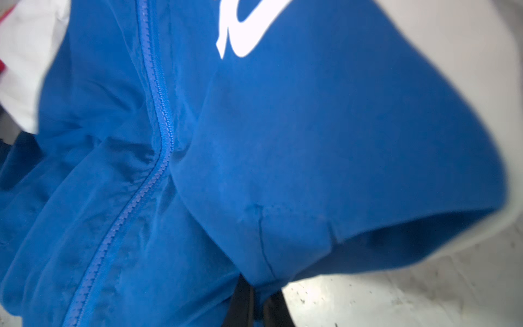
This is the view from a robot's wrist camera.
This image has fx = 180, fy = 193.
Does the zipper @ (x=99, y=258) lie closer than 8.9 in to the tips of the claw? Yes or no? Yes
